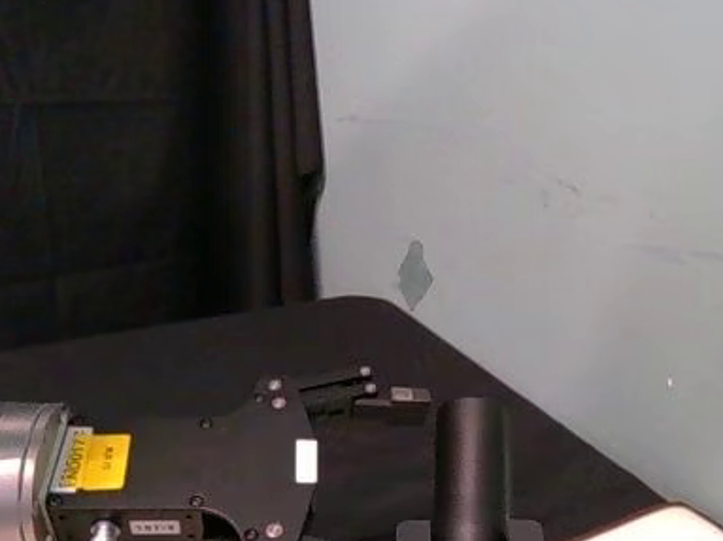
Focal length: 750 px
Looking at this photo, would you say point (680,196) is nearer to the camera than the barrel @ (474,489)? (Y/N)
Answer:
N.
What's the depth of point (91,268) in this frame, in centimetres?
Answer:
Approximately 90.1 cm.
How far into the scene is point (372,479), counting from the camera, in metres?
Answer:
I'd estimate 0.493 m.
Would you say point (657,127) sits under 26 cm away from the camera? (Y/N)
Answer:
N.
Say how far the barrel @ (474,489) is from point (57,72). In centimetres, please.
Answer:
About 78.5 cm.
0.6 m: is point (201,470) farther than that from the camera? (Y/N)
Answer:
N.
